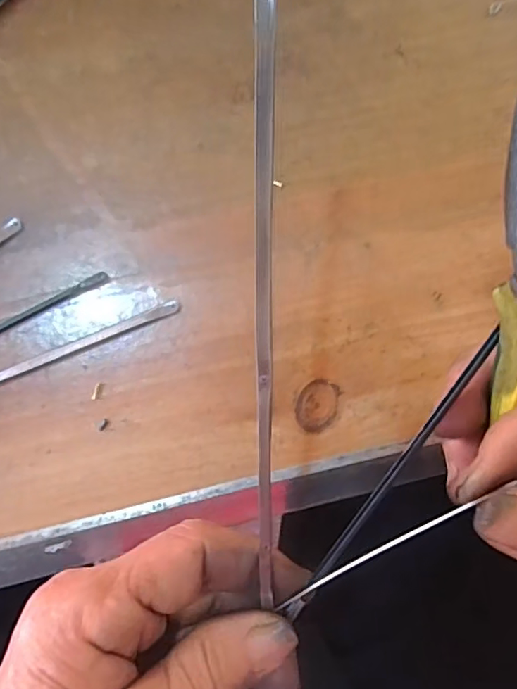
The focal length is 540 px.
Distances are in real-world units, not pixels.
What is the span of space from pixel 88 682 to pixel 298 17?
240mm

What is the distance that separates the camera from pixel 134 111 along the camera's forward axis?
0.213 meters

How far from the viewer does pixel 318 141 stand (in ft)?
0.704

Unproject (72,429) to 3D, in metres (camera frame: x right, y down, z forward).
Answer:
(-0.072, 0.033, 0.209)

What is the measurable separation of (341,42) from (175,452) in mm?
176

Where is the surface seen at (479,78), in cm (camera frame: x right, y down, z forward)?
(8.9, -10.7, 21.6)

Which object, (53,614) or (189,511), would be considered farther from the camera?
(189,511)

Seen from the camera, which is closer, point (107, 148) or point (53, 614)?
point (53, 614)

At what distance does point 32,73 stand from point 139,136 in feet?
0.160

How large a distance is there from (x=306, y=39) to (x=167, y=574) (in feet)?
0.670

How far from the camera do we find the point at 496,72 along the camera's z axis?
216 mm

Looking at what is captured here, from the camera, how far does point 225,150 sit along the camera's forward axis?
21.4 cm

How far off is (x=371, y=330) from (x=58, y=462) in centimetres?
13.2

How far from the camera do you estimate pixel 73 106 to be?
0.701ft

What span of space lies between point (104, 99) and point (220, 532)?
16.9cm

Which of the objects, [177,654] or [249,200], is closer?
[177,654]

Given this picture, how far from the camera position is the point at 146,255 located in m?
0.211

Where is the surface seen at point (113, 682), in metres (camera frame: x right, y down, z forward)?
(-0.039, 0.091, 0.145)

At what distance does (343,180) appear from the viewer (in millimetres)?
214

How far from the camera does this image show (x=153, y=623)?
0.154 meters

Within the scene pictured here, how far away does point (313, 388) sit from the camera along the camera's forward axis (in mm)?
211
